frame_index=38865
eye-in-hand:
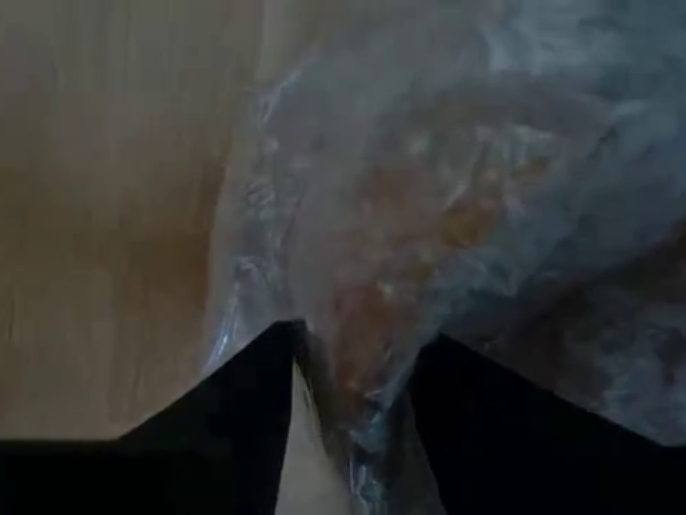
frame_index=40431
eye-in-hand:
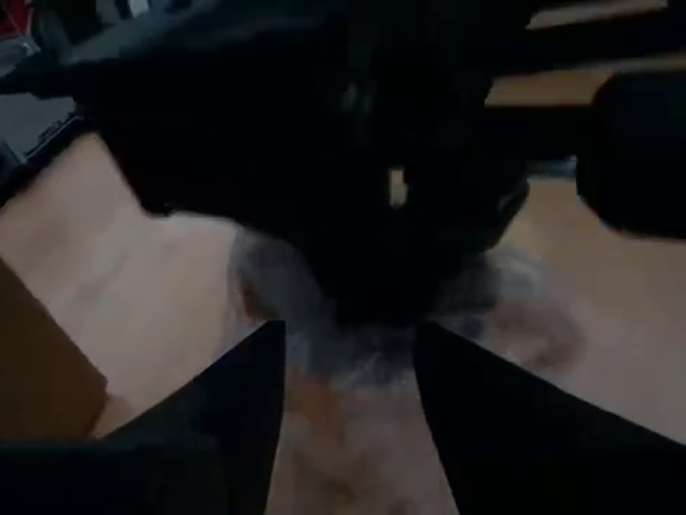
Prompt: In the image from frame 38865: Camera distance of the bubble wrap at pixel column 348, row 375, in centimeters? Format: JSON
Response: {"result_cm": 10.1}

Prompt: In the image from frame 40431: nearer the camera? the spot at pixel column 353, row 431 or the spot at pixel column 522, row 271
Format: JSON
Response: {"result": "spot at pixel column 353, row 431"}

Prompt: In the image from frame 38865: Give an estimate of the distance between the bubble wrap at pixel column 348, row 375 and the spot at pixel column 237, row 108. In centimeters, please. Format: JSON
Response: {"result_cm": 9.8}

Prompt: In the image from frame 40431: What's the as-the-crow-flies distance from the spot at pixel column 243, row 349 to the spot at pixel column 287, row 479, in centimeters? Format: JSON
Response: {"result_cm": 15.2}

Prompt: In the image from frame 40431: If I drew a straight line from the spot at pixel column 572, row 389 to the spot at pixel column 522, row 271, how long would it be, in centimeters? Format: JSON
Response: {"result_cm": 8.2}

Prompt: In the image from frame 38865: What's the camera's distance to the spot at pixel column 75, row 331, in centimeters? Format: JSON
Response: {"result_cm": 15.1}

